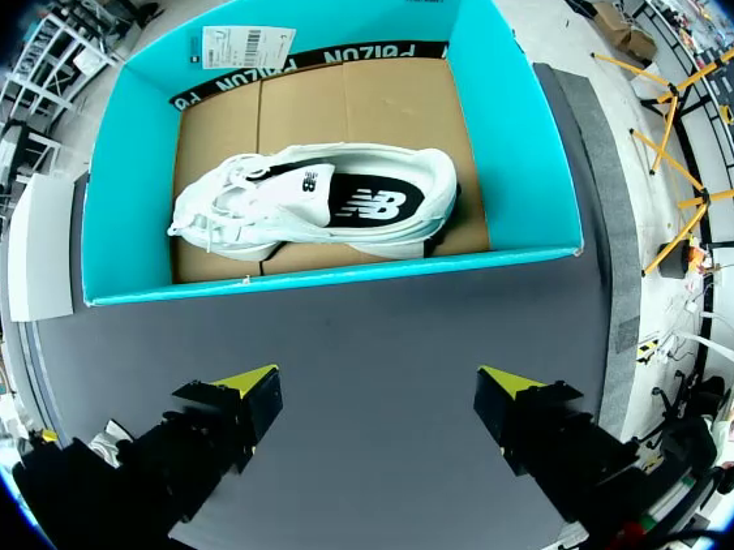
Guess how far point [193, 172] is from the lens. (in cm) 30 centimetres.
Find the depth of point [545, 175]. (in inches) 6 inches.
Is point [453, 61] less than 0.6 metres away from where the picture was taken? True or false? True.
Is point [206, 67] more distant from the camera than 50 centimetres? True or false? False.
